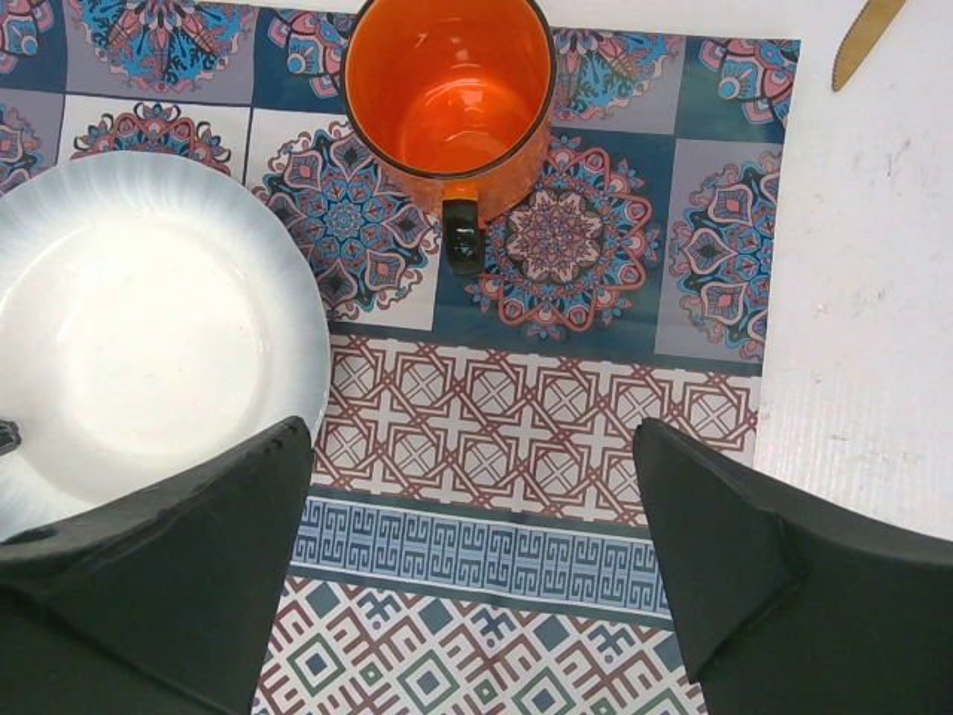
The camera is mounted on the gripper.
If you subtract the horizontal image position of the orange cup @ (448, 78) from that of the gold knife @ (855, 45), measured from the left edge, is the result positive?
=> Yes
Starting at the gold knife @ (855, 45) in the picture, which horizontal direction leads toward the orange cup @ (448, 78), right or left?
=> Left
